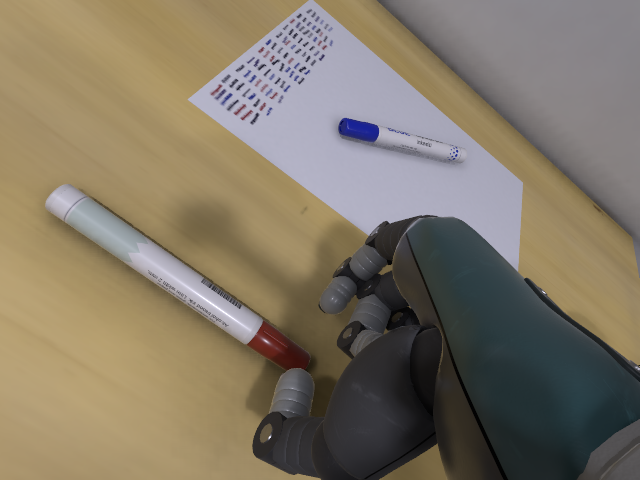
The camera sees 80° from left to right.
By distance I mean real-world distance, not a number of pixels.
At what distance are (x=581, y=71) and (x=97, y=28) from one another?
1.517ft

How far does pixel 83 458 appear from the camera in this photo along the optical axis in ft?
0.478

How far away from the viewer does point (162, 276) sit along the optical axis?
0.177 meters

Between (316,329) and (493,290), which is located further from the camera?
(316,329)

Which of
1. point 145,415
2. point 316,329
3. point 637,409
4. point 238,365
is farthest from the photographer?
point 316,329

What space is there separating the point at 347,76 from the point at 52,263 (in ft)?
0.912

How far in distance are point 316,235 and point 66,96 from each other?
0.158 meters

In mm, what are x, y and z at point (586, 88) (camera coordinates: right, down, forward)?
(297, -169, 428)

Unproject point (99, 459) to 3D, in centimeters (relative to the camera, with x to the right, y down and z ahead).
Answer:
(-8.5, 8.4, 14.8)

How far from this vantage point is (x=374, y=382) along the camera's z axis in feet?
0.319

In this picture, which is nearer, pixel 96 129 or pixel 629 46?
pixel 96 129

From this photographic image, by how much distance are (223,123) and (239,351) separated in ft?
0.480

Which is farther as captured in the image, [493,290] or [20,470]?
[20,470]

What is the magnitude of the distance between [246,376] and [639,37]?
48.3 cm

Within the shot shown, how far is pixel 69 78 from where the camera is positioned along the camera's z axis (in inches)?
8.29

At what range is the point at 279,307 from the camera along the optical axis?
0.214 m

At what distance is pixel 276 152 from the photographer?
263 millimetres

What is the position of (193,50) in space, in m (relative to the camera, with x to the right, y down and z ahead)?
(-0.088, -0.131, 0.266)

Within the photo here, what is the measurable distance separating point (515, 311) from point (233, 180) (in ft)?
0.610

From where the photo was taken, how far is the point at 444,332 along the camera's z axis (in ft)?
0.302

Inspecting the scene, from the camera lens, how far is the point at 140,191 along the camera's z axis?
0.203 metres

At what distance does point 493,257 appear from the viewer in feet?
0.362

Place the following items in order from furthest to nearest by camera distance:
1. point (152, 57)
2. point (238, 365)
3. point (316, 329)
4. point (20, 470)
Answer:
point (152, 57) → point (316, 329) → point (238, 365) → point (20, 470)
